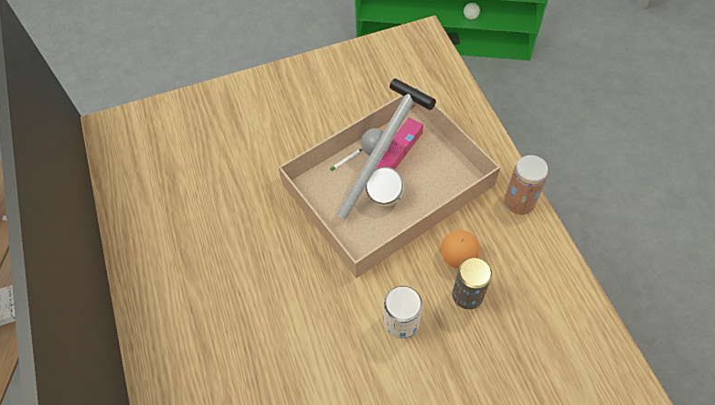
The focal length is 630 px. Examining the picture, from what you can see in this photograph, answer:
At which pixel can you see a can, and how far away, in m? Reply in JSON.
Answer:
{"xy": [385, 186], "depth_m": 1.394}

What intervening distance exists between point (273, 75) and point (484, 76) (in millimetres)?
1322

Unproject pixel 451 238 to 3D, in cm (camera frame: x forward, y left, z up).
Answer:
(132.3, -19.8, -7.5)

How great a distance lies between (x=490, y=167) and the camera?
1.436 meters

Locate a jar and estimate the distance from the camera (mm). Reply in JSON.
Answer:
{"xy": [526, 185], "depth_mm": 1321}

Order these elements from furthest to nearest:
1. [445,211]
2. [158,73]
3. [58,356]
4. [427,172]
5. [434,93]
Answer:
[158,73]
[434,93]
[427,172]
[445,211]
[58,356]

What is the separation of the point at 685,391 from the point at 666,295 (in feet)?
1.084

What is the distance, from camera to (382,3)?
2.728 m

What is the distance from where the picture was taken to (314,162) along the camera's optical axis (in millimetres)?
1495

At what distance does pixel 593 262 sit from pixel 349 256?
129.0cm

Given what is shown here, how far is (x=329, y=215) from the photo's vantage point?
4.717ft

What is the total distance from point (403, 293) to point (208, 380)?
1.411 feet

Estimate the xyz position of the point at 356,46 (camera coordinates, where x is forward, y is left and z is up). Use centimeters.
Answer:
(171.1, 0.4, 42.6)

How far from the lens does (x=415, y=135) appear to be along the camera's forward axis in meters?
1.507

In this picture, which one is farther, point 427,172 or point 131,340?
point 427,172

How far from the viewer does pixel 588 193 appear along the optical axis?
2.403 meters

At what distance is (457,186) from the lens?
1468 millimetres

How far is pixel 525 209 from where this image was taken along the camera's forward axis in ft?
4.600

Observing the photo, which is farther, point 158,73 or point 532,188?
point 158,73
